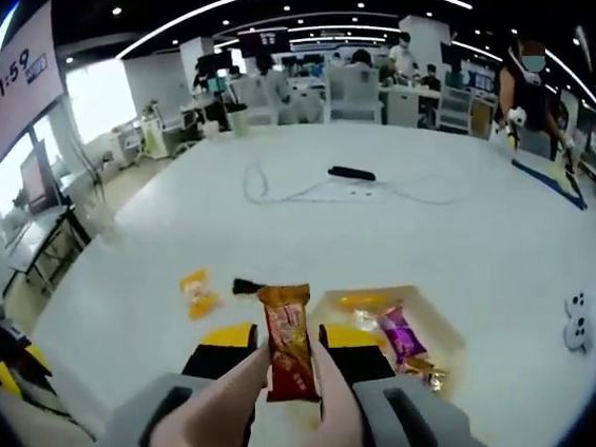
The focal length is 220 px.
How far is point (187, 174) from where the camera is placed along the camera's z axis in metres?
0.664

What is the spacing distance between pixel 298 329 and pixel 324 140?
0.746 metres

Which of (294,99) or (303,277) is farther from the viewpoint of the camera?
(294,99)

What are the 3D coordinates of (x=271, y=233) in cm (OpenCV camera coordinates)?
(-4.7, 1.8, 39.8)

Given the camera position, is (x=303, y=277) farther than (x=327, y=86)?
No

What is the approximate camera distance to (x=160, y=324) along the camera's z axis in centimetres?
26.1

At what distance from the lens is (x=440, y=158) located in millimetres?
588

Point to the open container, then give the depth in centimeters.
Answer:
(443, 329), 19.9 centimeters

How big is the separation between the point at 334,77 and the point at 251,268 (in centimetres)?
181.5

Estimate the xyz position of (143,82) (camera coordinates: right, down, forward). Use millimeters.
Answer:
(-3635, -3376, 3577)

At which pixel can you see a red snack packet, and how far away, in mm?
(289, 352), 87 mm

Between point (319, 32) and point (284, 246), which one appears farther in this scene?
point (319, 32)

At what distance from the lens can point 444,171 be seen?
526 millimetres

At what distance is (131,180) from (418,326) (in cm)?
390.4

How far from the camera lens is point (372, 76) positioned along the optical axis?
1.527 metres

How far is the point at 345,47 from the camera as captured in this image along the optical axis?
4291 mm

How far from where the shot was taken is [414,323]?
21.9 centimetres

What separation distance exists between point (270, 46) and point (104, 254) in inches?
107.10

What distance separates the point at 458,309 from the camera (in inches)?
9.25

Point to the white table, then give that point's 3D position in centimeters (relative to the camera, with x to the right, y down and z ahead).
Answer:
(390, 245), at (15.3, 3.6, 34.5)
